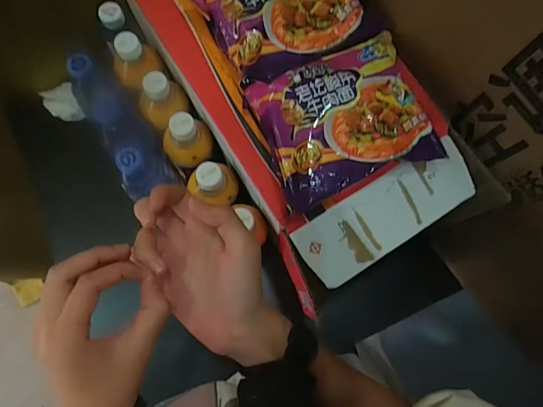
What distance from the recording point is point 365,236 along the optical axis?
411 millimetres

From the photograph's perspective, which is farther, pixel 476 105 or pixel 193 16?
pixel 193 16

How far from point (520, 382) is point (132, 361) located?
58.8 cm

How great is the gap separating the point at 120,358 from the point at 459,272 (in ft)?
1.978

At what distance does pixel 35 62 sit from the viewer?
2.186ft

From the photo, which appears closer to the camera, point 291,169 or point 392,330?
point 291,169

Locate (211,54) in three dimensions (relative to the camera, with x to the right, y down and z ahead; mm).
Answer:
(-66, -164, 440)

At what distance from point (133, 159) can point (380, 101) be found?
0.951 ft

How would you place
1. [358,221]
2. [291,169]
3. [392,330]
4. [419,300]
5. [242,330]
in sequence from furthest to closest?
[392,330] > [419,300] > [358,221] > [291,169] > [242,330]

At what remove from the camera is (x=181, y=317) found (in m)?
0.307

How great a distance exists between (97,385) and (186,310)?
76mm

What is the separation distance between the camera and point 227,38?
1.342 feet

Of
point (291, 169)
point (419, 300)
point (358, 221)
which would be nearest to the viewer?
point (291, 169)

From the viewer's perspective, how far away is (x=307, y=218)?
40.5 cm

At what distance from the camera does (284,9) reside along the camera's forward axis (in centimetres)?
40.5

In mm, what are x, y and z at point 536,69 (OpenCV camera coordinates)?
(212, -107, 320)

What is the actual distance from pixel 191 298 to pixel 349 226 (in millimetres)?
183

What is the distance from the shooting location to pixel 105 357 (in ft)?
0.842

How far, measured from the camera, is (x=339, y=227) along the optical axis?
40.9 centimetres

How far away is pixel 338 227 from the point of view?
409mm

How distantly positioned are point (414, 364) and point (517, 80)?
72.0 centimetres

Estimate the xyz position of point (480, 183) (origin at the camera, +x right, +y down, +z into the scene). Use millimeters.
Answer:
(238, -23, 454)

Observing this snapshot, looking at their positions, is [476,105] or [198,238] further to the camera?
[476,105]
